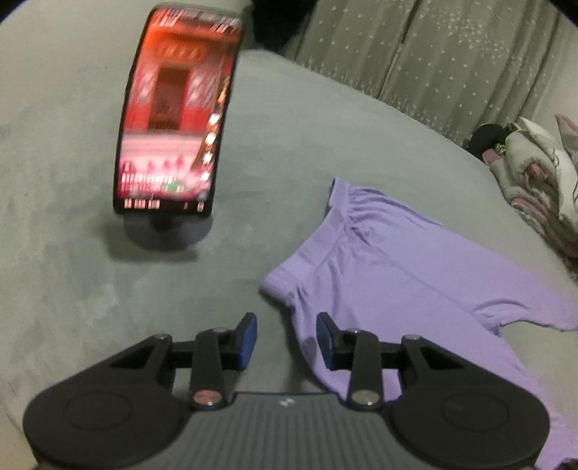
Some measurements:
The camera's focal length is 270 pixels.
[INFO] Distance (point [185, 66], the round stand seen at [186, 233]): 13.5 cm
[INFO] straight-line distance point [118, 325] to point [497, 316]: 39.7 cm
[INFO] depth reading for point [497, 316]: 26.1 cm
